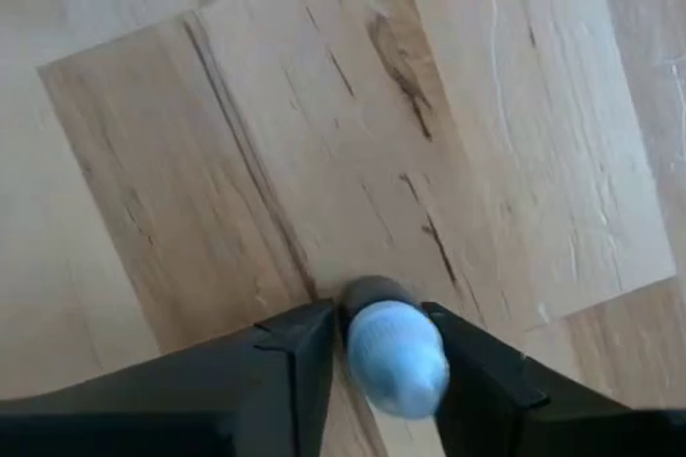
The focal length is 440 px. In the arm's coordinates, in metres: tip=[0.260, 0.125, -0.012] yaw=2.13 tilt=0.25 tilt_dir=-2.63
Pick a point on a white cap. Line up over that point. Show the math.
White cap: at (395, 356)
Spot straight below the gripper: (381, 319)
Offset right in the picture ≈ -0.001 m
Offset up in the picture ≈ 0.003 m
Picture right, in the arm's axes = (cos(yaw), sin(yaw)) = (cos(2.13), sin(2.13)) = (-0.531, 0.848)
Picture up, in the arm's axes = (-sin(yaw), cos(yaw)) = (-0.848, -0.531)
Move = offset right · picture right + offset up · picture up = -0.001 · (-0.531, 0.848) + 0.003 · (-0.848, -0.531) = (-0.002, -0.002) m
New position = tip + move = (0.260, 0.125) + (-0.002, -0.002) = (0.258, 0.123) m
Length of the move = √((-0.002)² + (-0.002)²) = 0.003 m
Lined up already (within 0.02 m)? 0.003 < 0.02, so yes
